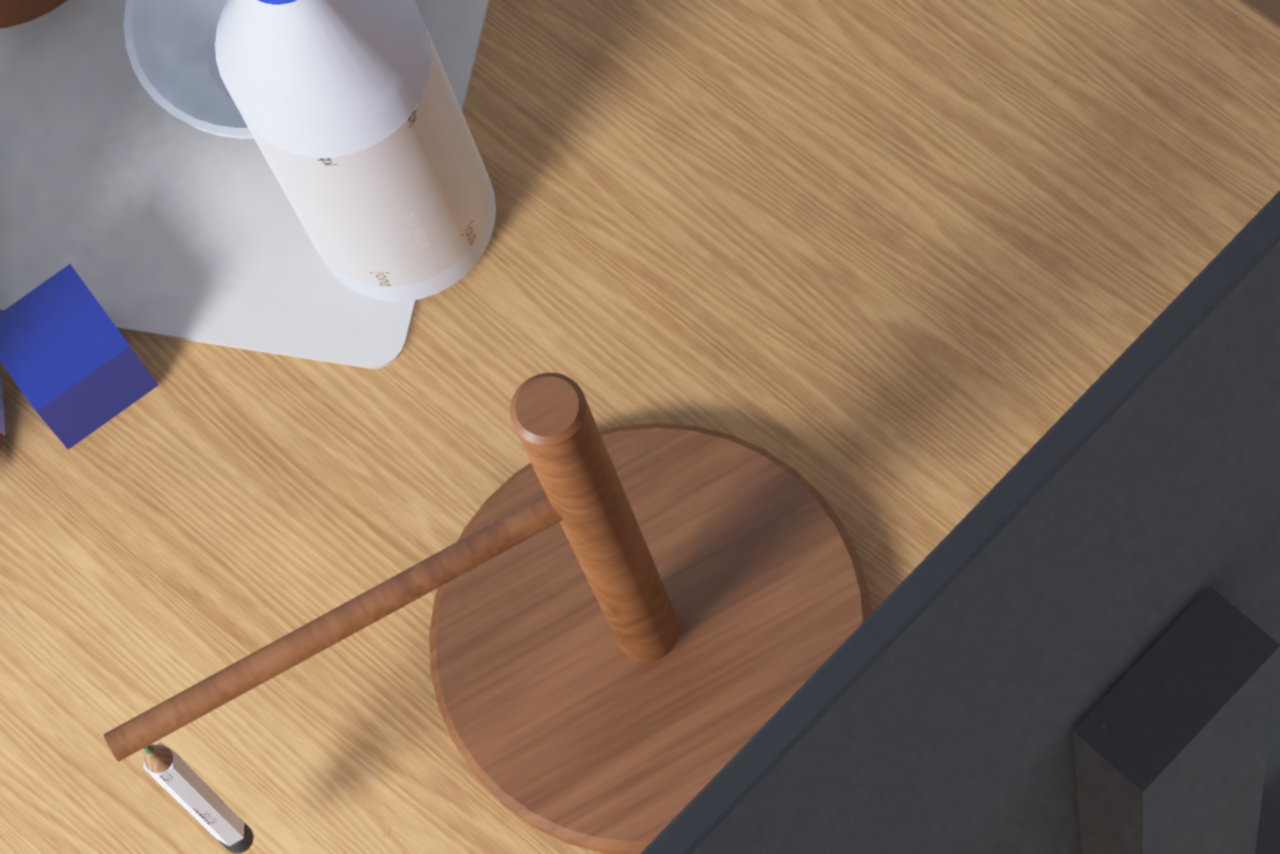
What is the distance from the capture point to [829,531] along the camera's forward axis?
4.194 ft

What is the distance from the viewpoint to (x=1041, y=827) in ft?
3.399

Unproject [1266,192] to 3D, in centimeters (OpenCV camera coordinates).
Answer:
(22.8, -8.5, 131.5)

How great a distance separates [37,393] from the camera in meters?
1.304

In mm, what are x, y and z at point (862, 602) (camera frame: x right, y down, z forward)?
(78, 62, 1268)

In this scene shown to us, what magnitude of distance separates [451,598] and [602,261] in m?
0.143

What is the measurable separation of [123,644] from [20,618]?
0.134 feet

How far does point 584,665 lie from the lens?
1273 mm

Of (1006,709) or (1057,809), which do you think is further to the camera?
(1057,809)

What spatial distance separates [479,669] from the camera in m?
1.278

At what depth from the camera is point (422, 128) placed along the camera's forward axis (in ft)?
4.058

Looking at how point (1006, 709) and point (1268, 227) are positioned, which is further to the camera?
point (1006, 709)

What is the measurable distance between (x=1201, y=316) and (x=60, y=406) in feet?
2.031

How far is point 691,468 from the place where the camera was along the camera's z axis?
4.243ft

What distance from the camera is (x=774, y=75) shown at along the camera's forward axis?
135.7 cm

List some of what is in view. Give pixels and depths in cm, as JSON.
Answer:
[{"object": "pencil", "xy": [197, 798], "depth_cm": 118.1}]

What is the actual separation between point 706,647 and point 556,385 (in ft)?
0.759

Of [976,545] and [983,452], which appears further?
[983,452]
